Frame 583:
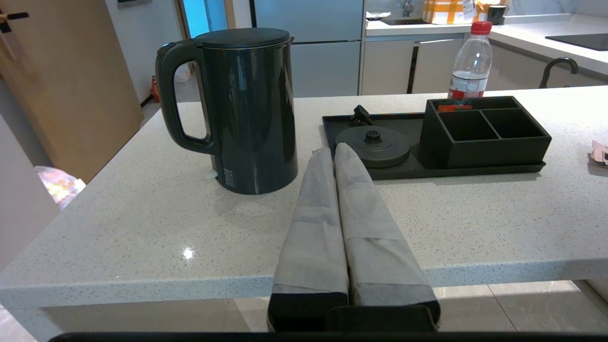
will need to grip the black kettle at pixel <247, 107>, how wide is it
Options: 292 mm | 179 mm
179 mm
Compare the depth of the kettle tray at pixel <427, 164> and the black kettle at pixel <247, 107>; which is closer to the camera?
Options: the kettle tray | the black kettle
the black kettle
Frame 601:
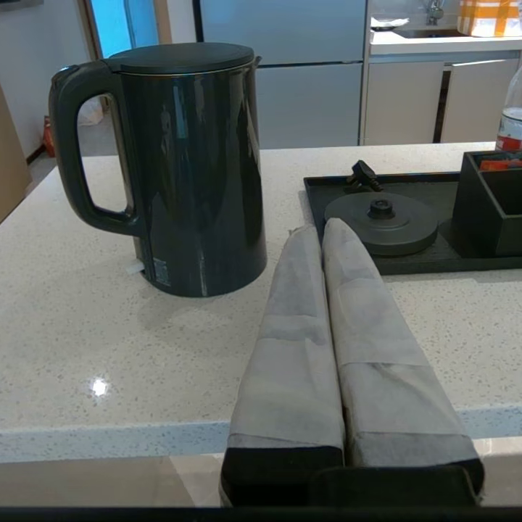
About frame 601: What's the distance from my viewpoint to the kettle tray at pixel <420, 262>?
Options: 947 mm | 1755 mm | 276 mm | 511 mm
511 mm
